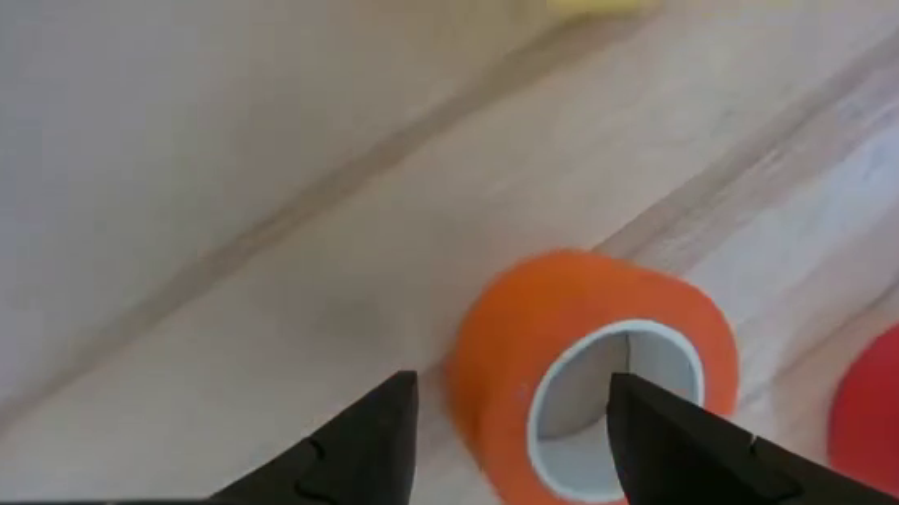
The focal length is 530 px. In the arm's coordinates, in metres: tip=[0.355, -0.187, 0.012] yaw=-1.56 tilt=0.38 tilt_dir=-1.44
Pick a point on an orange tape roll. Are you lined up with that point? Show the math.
Orange tape roll: at (595, 381)
Where the gripper would land: (508, 388)
Error right in the picture ≈ 0.030 m
Error up in the picture ≈ -0.008 m
Picture right, in the arm's axes = (cos(yaw), sin(yaw)) = (cos(-1.56), sin(-1.56)) = (0.011, -1.000)
Picture up, in the arm's axes = (-sin(yaw), cos(yaw)) = (1.000, 0.011)
Move = error right * picture right + error up * picture up = 0.030 * (0.011, -1.000) + (-0.008) * (1.000, 0.011) = (-0.008, -0.030) m
Target = tip + move = (0.355, -0.187) + (-0.008, -0.030) = (0.347, -0.217) m
Length of the move = sqrt((-0.008)^2 + (-0.030)^2) = 0.031 m
Lined up (within 0.02 m)? 0.031 >= 0.02, so no
